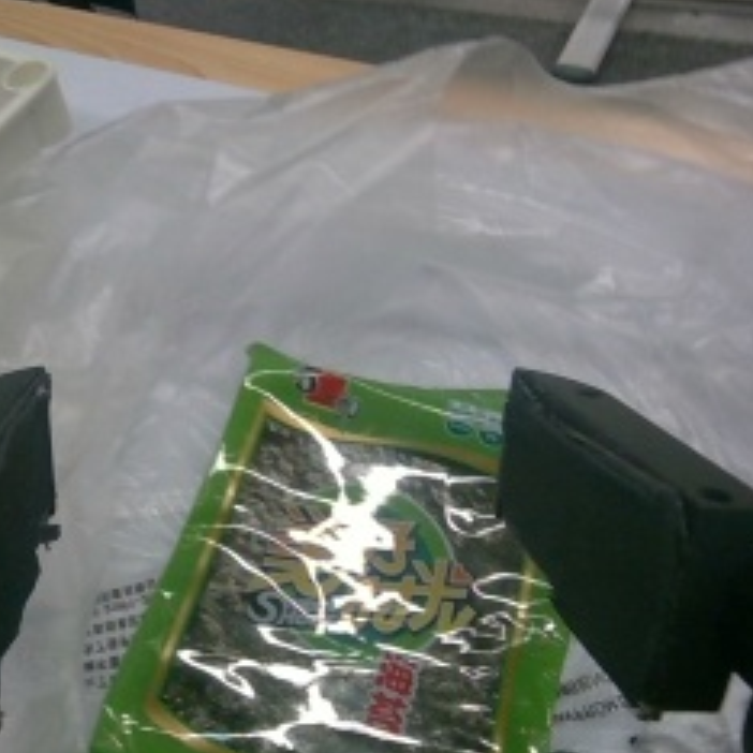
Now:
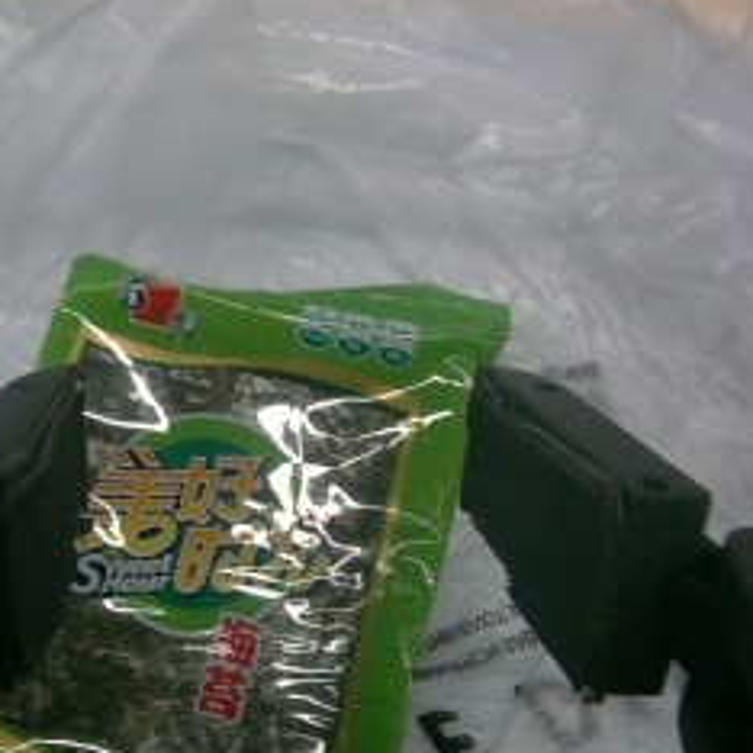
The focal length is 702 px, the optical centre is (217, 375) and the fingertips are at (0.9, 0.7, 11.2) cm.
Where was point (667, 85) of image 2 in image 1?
out of view
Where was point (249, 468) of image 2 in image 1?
[402, 530]
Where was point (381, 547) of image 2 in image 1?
[517, 605]
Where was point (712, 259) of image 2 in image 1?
out of view
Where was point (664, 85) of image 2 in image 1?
out of view
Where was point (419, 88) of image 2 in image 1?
[552, 235]
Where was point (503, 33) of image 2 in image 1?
[619, 197]
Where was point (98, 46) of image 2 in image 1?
[306, 186]
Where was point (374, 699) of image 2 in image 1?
[521, 730]
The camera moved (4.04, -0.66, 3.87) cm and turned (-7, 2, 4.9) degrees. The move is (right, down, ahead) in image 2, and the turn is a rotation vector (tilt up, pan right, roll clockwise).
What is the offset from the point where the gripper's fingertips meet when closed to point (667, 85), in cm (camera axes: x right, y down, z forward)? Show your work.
In image 1: out of view, so can't triangulate
Estimated depth ~ 15.6 cm
Right of the camera = (x - centre x) * depth / focal length = (667 - 217) * 15.6 / 702 = 10.0 cm
Down from the camera = (y - centre y) * depth / focal length = (85 - 375) * 15.6 / 702 = -6.4 cm
Offset = (right, down, depth) - fingertips = (10.0, -6.4, 15.6) - (0.9, 0.7, 11.2) = (9.1, -7.1, 4.4) cm
If I closed now, would that point be between the fingertips? no
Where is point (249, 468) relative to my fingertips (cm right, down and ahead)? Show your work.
In image 1: (402, 530)
Lens distortion: small
Without the rotation = (402, 530) rotated by (7, -2, -4.9) degrees = (382, 426)
Parallax in x = 382 - 249 = 133 px
Pixels from centre = 382 - 217 = 165 px
Depth = (focal length * move right - pixels from centre * move ahead) / parallax = (702 * 4.04 - 165 * 3.87) / 133 = (2836.08 - 638.55) / 133 = 2197.53 / 133 = 16.5 cm
Right of the camera = (x - centre x) * depth / focal length = (249 - 217) * 16.5 / 702 = 0.8 cm
Down from the camera = (y - centre y) * depth / focal length = (468 - 375) * 16.5 / 702 = 2.2 cm
Offset = (right, down, depth) - fingertips = (0.8, 2.2, 16.5) - (0.9, 0.7, 11.2) = (-0.1, 1.5, 5.3) cm
If I closed now, would that point be between the fingertips? no
